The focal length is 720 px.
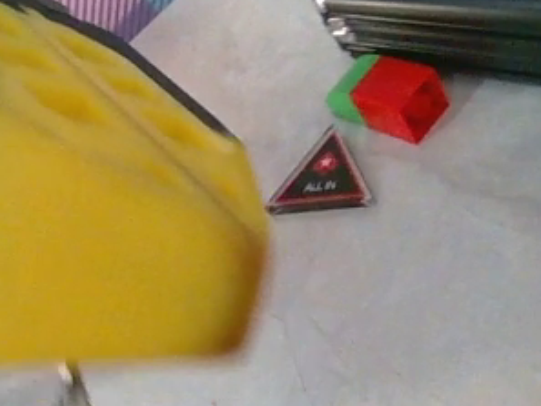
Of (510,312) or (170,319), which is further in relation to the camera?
(510,312)

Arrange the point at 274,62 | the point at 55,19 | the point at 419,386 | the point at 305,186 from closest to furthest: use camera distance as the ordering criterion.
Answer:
the point at 55,19, the point at 419,386, the point at 305,186, the point at 274,62

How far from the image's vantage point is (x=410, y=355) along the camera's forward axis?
359 mm

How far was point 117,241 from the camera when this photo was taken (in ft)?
0.24

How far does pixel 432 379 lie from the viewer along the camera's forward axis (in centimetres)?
34.8

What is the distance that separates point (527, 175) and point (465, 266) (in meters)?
0.06

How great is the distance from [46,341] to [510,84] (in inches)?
15.42

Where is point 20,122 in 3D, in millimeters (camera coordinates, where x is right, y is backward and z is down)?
(-26, -71, -8)

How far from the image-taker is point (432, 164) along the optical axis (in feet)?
1.38

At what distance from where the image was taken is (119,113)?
0.09 meters

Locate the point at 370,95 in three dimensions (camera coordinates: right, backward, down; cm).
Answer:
(5.5, -42.8, -6.1)

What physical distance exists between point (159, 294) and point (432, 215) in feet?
1.11

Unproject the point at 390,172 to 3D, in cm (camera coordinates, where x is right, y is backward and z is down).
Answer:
(6.7, -43.1, -1.7)

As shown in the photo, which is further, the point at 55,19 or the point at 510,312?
the point at 510,312

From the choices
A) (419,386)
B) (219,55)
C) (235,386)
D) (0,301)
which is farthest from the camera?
(219,55)

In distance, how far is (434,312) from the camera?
14.45 inches

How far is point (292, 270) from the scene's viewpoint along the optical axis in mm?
423

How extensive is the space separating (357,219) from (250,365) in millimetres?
103

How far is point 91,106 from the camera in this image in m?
0.09

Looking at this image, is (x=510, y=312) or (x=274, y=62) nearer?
(x=510, y=312)

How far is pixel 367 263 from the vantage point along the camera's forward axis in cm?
40.2

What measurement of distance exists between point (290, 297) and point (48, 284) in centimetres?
34.4

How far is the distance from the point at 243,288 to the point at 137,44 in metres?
0.62
